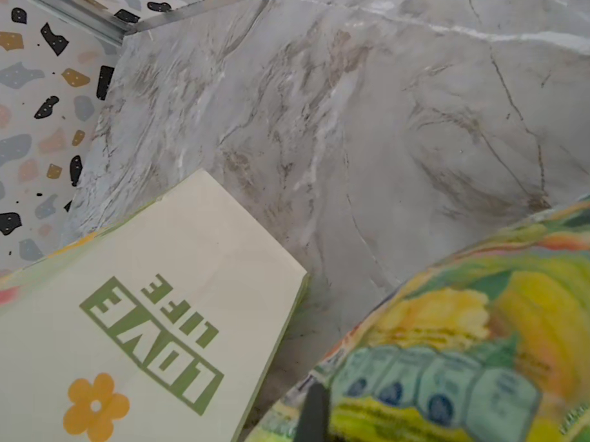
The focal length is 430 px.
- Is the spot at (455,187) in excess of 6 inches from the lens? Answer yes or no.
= Yes
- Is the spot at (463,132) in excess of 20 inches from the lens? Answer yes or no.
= No
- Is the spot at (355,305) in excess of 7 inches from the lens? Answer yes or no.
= Yes
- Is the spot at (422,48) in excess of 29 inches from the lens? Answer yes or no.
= No
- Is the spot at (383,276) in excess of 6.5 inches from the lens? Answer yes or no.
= Yes
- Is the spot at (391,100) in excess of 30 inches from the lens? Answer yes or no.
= No
